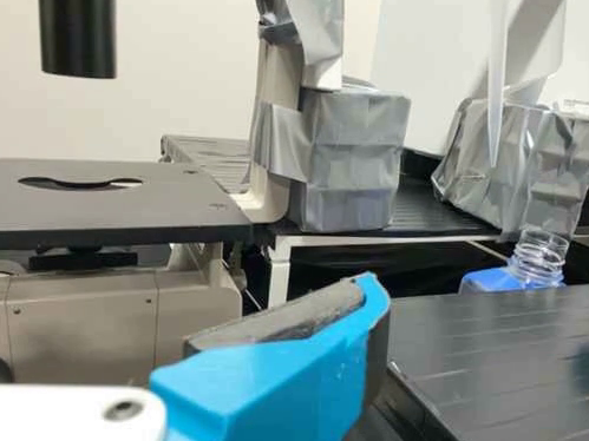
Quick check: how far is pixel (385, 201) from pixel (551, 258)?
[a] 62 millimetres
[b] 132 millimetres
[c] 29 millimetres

[b] 132 millimetres

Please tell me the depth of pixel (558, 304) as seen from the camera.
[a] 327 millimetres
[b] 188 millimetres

[a] 327 millimetres

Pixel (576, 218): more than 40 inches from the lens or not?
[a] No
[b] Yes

[a] No

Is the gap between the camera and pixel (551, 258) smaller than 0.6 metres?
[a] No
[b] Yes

[b] Yes

